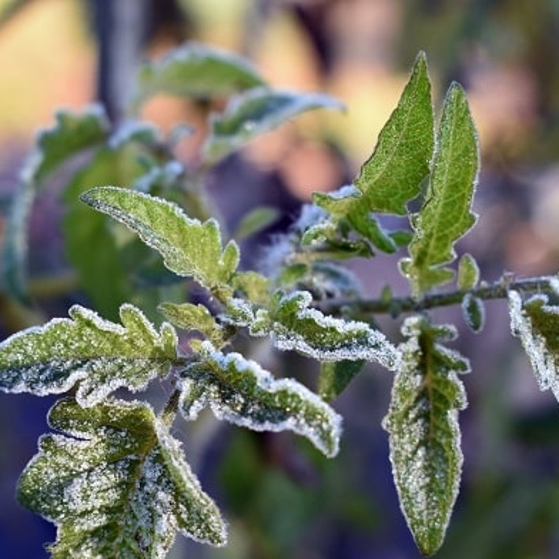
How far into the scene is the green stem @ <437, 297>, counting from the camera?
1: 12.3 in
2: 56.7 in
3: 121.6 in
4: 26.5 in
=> 1
